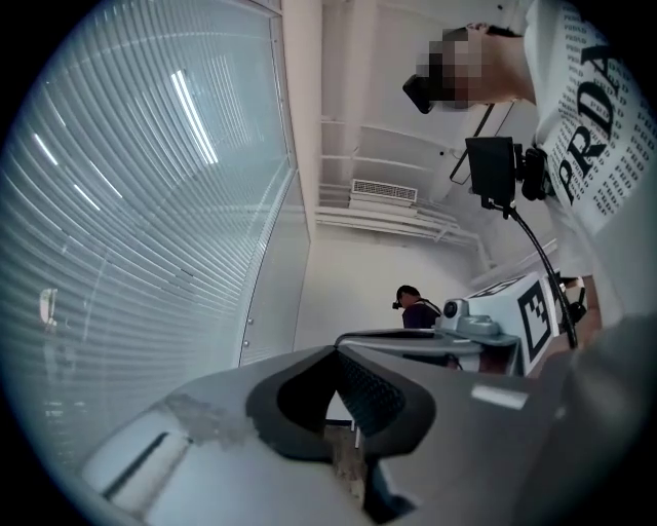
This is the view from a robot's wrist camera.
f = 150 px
(1) Where along the depth axis is the spot at (x=389, y=290), counting from the camera?
Options: 0.95 m | 1.93 m
Solution: 1.93 m
(2) I'm wondering how far the spot at (x=348, y=128) is from the spot at (x=352, y=126).
Options: 0.05 m | 0.04 m | 0.11 m | 0.08 m
Solution: 0.05 m
(3) What is the direct line distance between the spot at (x=373, y=145) and the spot at (x=363, y=149)?
Options: 0.26 m | 0.13 m
Solution: 0.13 m
(4) Can you tell how far the spot at (x=253, y=207) is from the camera?
Options: 0.66 m | 0.31 m
Solution: 0.66 m
(5) Tell me: the spot at (x=373, y=145) or the spot at (x=192, y=223), which is nearer the camera?
Options: the spot at (x=192, y=223) | the spot at (x=373, y=145)
Solution: the spot at (x=192, y=223)
(6) Is the spot at (x=363, y=149) more remote from the camera than the spot at (x=352, y=126)?
Options: No | Yes
Solution: Yes
(7) Compute the depth of the spot at (x=348, y=128) in camera coordinates.
Options: 1.48 m | 0.68 m
Solution: 1.48 m
(8) Please determine how far apart the spot at (x=389, y=290) and the spot at (x=253, y=207) are.
Options: 1.82 m | 15.32 m | 3.70 m | 7.53 m
Solution: 1.82 m
